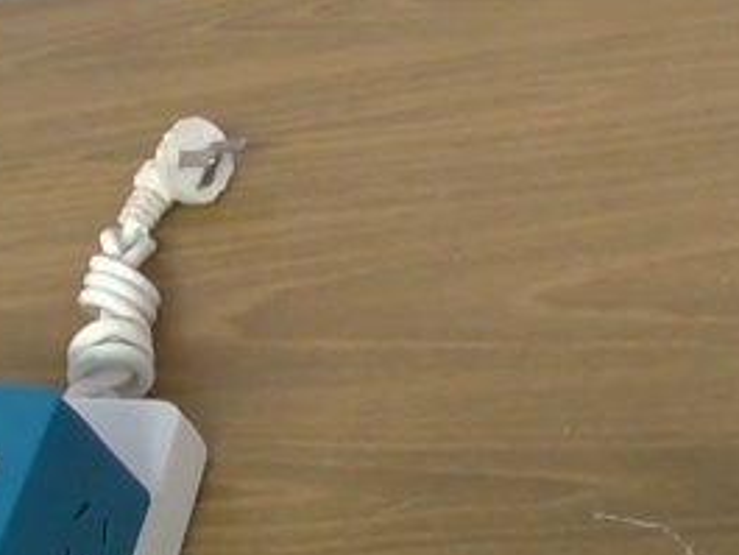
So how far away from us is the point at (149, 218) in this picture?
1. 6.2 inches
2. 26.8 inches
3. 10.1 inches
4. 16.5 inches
4
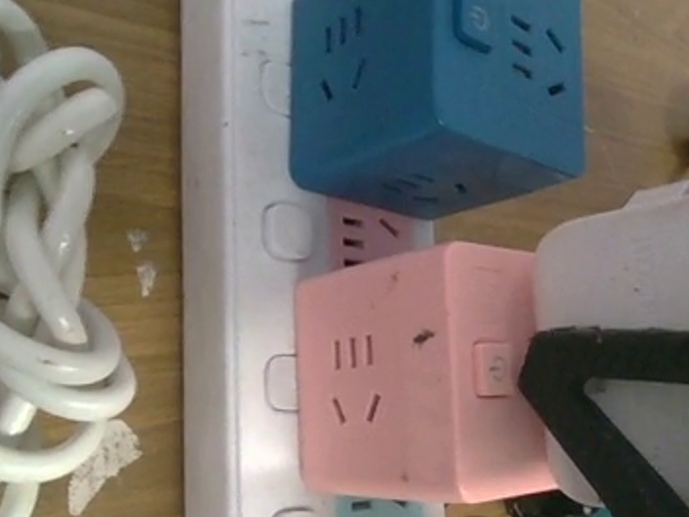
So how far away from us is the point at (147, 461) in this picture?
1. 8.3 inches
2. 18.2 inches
1
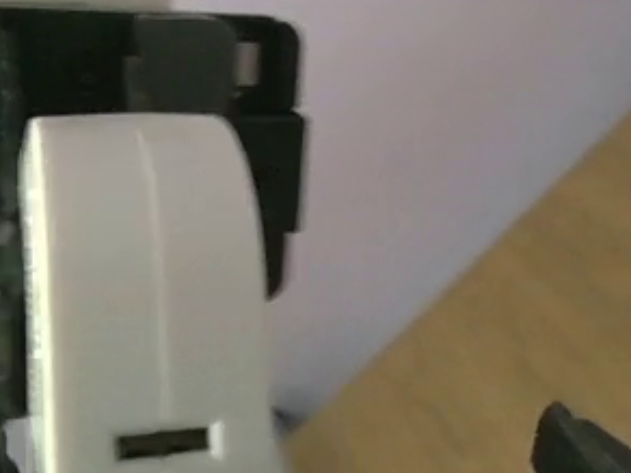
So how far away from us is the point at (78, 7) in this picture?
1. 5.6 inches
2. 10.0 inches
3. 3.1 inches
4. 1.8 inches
1
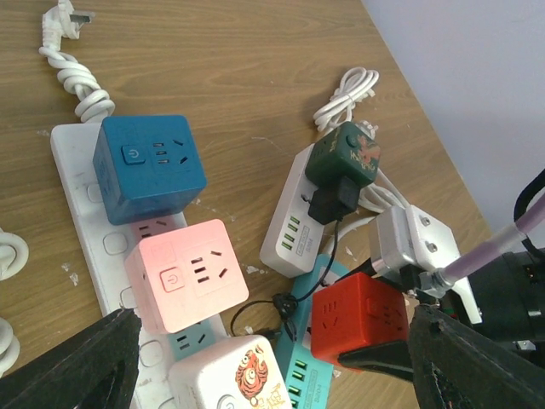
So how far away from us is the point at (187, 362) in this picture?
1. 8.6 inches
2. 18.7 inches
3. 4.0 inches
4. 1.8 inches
1
